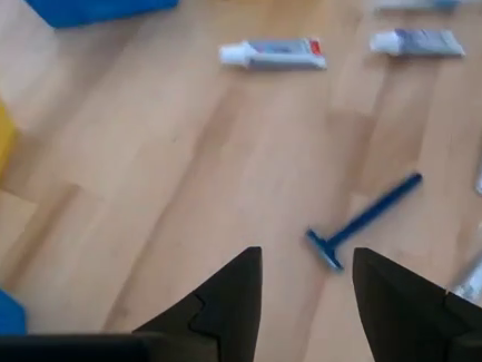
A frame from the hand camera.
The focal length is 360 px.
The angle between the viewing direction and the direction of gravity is 26°.
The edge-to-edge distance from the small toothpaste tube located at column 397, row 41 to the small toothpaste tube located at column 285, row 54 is 0.047 meters.
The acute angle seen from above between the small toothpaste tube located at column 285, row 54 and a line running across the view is 4°.
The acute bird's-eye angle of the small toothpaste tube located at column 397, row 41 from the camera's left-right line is 5°.
